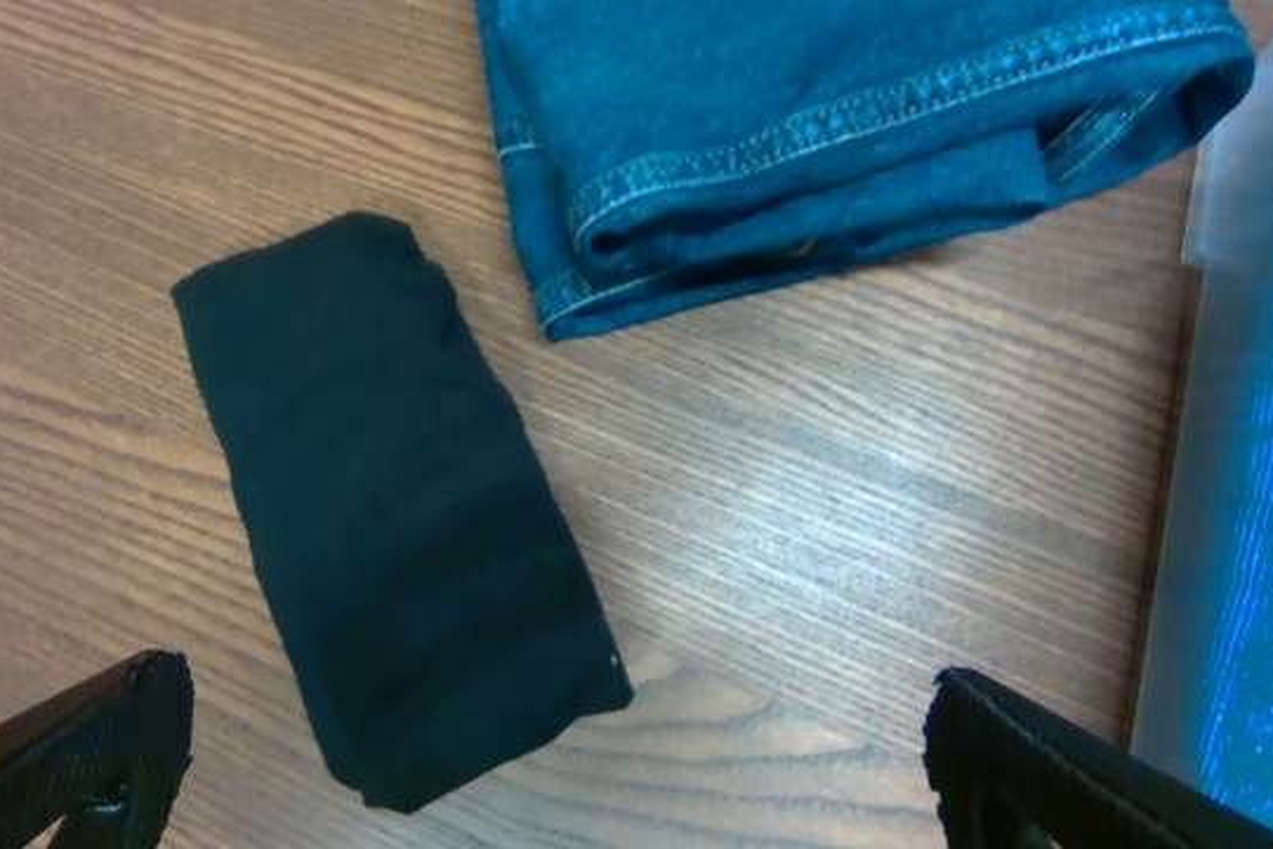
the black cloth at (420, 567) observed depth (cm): 24.0
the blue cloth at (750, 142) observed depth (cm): 21.5
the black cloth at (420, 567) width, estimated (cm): 9.9
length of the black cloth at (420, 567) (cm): 18.5
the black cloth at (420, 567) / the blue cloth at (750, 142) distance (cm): 15.9
